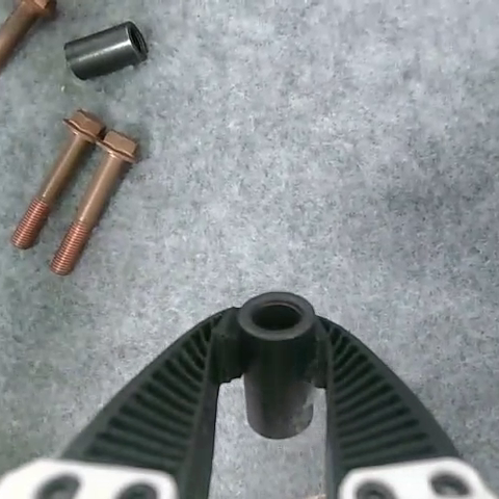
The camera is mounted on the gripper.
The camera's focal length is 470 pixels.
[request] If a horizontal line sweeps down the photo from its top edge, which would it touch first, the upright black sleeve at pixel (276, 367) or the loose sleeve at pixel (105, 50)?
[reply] The loose sleeve
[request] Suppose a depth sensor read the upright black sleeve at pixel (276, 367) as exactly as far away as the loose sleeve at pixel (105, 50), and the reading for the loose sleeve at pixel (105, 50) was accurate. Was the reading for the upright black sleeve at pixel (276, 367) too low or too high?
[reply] Too high
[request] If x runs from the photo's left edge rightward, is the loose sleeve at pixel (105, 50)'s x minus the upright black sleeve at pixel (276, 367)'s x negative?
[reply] Yes
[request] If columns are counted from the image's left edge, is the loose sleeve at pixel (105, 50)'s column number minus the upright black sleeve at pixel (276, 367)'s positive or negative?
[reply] Negative
